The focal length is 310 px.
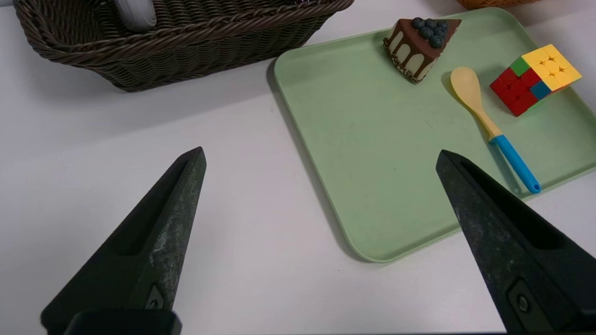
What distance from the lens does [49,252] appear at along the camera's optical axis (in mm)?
274

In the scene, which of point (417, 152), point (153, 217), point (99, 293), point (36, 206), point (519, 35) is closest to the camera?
point (99, 293)

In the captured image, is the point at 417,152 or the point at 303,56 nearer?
the point at 417,152

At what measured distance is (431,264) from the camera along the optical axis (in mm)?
312

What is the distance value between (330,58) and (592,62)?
0.40 m

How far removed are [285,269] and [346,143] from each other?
0.15m

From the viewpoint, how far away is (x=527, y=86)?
37.1 cm

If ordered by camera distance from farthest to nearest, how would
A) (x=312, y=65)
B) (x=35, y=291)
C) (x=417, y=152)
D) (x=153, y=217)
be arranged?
(x=312, y=65) > (x=417, y=152) > (x=35, y=291) > (x=153, y=217)

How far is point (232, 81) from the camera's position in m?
0.37

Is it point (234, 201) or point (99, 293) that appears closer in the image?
point (99, 293)

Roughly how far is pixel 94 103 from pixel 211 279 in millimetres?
230

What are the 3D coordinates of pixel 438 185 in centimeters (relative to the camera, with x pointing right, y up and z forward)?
(15.7, -2.0, 34.7)

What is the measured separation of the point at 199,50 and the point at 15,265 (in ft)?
0.83

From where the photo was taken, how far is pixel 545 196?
361 mm

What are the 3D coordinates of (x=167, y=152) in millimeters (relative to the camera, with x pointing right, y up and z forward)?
(-136, 15, 324)

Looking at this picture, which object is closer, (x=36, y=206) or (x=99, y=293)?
(x=99, y=293)

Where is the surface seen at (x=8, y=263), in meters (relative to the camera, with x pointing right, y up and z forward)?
(-0.251, -0.083, 0.267)

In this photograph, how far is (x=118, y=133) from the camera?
32.6 centimetres

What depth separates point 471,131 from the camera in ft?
1.25

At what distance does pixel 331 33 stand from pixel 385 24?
8.4 cm

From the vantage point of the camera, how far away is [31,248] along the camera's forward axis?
0.27m

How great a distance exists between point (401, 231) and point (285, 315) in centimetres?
14.2

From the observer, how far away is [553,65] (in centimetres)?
36.5
